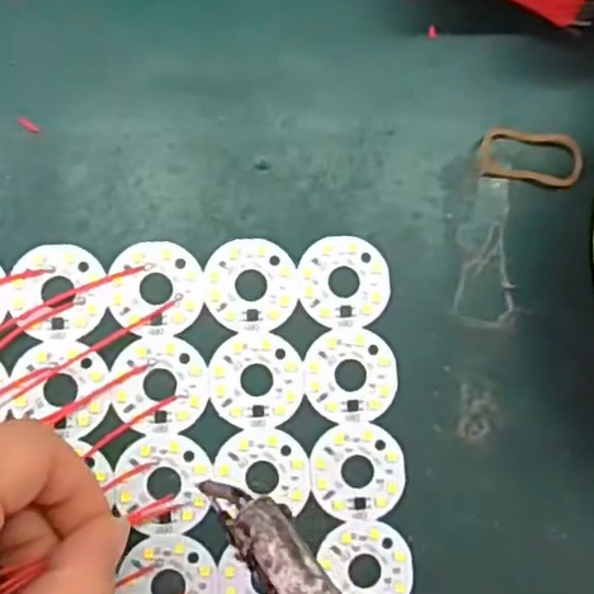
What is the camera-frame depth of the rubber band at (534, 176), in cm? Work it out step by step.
Edges: (475, 152), (583, 165)
Physical size across the view ~ 3.7 cm
Size in the image = sqrt((583 - 475)**2 + (165 - 152)**2) = 109 px
Focal length ~ 790 px
Distance = focal length * physical size / size in the image = 790 * 3.7 / 109 = 26.8 cm
